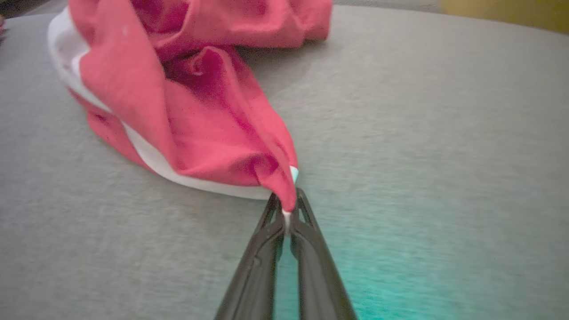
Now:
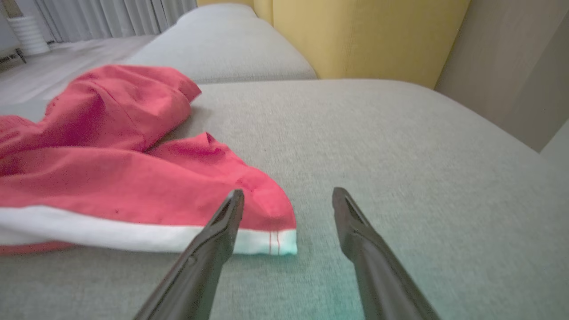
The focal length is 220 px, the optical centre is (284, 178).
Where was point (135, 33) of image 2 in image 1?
out of view
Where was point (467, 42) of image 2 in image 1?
out of view
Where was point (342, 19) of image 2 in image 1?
out of view
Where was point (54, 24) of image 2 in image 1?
out of view
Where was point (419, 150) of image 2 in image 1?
out of view
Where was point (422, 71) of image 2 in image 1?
out of view
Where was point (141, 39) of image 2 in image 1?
out of view
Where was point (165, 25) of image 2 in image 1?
out of view
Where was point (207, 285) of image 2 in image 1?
on the gripper
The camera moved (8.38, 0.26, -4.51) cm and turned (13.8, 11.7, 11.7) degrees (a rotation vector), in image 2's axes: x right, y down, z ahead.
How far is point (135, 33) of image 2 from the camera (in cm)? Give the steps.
Same point in image 1: out of view, so can't triangulate
Depth by eye ≈ 287.0 cm
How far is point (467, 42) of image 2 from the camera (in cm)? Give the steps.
Same point in image 1: out of view, so can't triangulate
Depth by eye ≈ 50.6 cm
